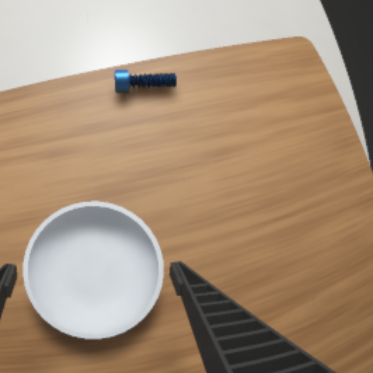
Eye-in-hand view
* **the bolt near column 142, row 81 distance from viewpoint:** 246mm.
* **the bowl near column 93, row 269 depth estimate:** 215mm.
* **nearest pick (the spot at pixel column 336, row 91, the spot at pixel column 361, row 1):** The spot at pixel column 336, row 91.
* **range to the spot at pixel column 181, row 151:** 251mm.
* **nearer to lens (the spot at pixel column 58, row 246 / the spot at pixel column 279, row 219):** The spot at pixel column 58, row 246.
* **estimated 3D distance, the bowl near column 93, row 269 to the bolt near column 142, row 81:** 142mm.
